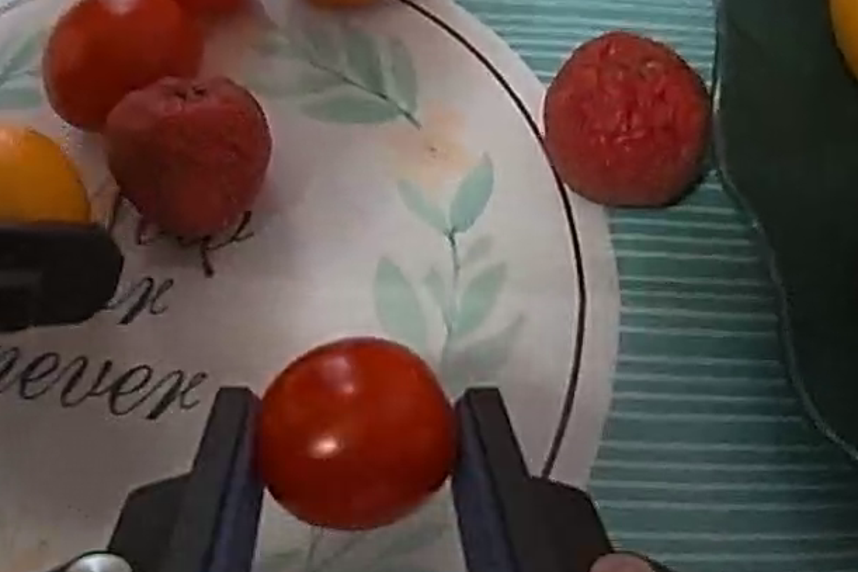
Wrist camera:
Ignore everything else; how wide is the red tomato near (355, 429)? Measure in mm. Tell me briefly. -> Edge to edge, the red tomato near (355, 429) spans 26 millimeters.
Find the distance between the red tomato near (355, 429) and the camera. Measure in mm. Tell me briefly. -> The red tomato near (355, 429) lies at roughly 106 millimeters from the camera.
